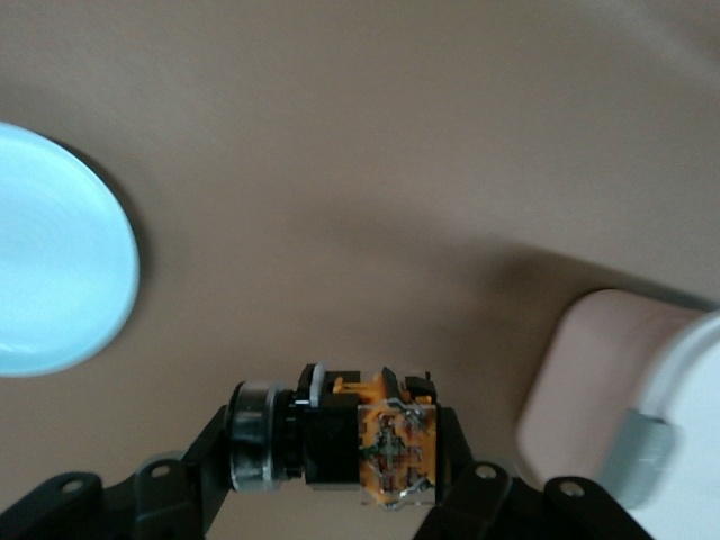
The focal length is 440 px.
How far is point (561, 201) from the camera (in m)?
0.39
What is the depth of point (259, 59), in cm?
32.3
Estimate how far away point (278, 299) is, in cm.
37.1
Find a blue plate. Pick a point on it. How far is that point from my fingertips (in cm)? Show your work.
Where the fingertips would meet: at (336, 439), depth ~ 16.4 cm
Blue plate: at (69, 248), depth ~ 32.8 cm
Forward = object depth - fingertip depth = 32.8 - 16.4 = 16.4 cm
Right of the fingertips ~ -21.3 cm
Down from the fingertips ~ -8.3 cm
Distance = sqrt(forward**2 + right**2 + down**2) = sqrt(16.4**2 + (-21.3)**2 + (-8.3)**2) = 28.1 cm
